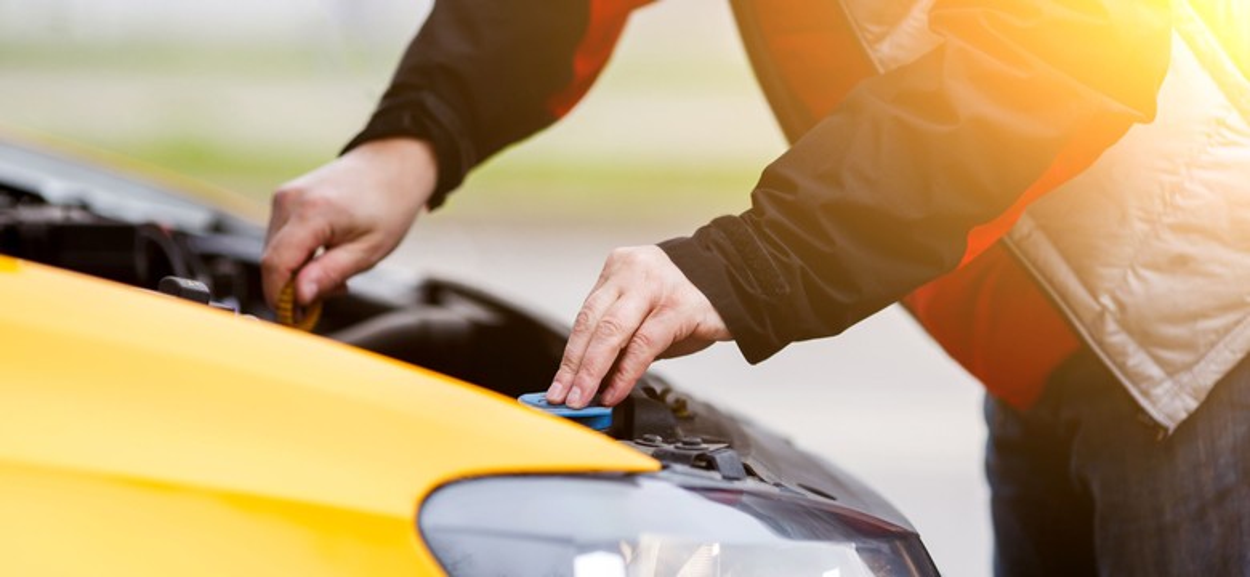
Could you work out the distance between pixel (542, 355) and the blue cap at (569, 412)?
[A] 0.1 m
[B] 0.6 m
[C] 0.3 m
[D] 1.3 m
B
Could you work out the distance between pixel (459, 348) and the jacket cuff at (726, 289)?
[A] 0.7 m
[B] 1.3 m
A
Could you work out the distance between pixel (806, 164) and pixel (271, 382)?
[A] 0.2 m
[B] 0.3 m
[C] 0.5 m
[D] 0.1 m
C
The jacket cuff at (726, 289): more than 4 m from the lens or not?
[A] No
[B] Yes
A
